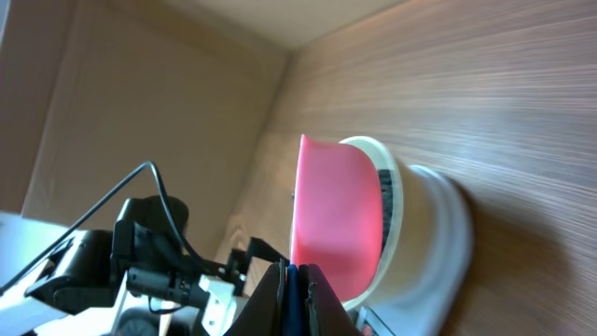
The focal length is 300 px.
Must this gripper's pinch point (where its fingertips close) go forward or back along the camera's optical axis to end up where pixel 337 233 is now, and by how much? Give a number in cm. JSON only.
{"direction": "forward", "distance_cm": 2.3}

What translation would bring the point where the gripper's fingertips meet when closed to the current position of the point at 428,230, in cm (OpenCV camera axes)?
(11.4, 1.9, 16.2)

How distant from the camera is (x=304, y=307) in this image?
0.079 metres

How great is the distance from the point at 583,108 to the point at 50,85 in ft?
3.591

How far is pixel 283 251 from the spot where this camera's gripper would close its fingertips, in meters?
0.536

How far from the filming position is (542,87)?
256mm

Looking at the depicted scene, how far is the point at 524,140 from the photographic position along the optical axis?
10.09 inches

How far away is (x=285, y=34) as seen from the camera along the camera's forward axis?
0.861 metres

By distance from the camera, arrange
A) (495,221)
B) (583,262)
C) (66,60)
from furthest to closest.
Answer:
1. (66,60)
2. (495,221)
3. (583,262)

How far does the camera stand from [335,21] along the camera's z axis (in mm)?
668

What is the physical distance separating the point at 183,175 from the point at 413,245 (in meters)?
0.875

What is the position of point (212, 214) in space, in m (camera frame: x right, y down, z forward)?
(-0.286, 0.161, 1.040)

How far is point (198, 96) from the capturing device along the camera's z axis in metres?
0.942

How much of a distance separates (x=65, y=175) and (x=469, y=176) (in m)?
1.045

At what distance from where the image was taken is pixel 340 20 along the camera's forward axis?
25.71 inches

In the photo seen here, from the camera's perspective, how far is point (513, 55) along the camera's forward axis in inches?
11.36

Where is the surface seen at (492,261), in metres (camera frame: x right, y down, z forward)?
(0.164, 0.079, 0.250)

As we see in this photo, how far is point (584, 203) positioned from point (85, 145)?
3.518ft

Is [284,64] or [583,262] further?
[284,64]

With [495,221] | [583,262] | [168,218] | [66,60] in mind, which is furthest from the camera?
[66,60]

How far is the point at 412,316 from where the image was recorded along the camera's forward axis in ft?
0.900

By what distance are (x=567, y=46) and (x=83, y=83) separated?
1.032m

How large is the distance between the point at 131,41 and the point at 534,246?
1001mm

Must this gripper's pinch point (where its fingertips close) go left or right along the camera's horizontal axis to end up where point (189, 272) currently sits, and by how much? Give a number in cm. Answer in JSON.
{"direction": "left", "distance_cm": 12.0}

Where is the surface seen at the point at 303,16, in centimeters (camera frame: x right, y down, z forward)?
(1.9, -35.4, 70.6)

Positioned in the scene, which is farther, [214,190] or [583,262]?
[214,190]

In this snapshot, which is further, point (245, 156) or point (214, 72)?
point (245, 156)
